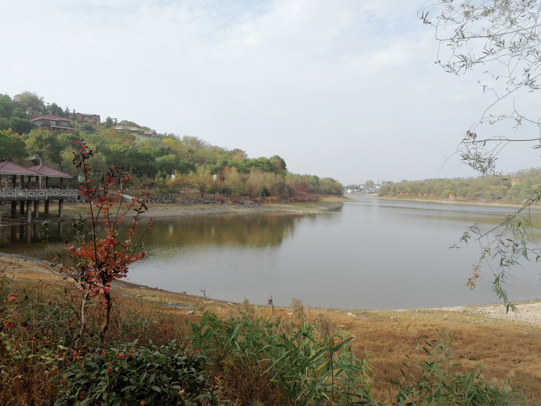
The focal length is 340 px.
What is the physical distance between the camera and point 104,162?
3516cm

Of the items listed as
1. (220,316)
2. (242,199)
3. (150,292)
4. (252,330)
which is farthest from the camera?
(242,199)

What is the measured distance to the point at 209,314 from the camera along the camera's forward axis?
3.29 m

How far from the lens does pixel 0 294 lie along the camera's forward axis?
3.35m

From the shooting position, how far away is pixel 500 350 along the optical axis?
5.61 m

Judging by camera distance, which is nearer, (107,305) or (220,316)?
(107,305)

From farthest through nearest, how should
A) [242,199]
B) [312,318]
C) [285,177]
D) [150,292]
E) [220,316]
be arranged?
[285,177] → [242,199] → [150,292] → [312,318] → [220,316]

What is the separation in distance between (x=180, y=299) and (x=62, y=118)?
76.4 metres

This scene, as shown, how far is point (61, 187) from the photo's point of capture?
907 inches

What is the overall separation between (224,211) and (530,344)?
36981 mm

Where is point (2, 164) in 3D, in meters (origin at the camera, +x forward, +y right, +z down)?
(19.38, -15.49, -2.20)

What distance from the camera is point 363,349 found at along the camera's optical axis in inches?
205

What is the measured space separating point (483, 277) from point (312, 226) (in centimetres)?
1822

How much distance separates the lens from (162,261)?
14461mm

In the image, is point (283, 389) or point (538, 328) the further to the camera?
point (538, 328)

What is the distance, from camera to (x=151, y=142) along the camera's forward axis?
64.8 m

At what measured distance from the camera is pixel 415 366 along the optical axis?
184 inches

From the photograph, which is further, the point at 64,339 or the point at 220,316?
the point at 220,316

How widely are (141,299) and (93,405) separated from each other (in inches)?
90.9

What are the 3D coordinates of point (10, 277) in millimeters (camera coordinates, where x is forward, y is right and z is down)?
(6160, -4772, 1371)

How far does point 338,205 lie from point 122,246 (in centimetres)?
7063

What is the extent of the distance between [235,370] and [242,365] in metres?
0.10

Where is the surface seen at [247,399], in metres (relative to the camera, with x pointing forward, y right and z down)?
(2.42, -0.17, 1.42)
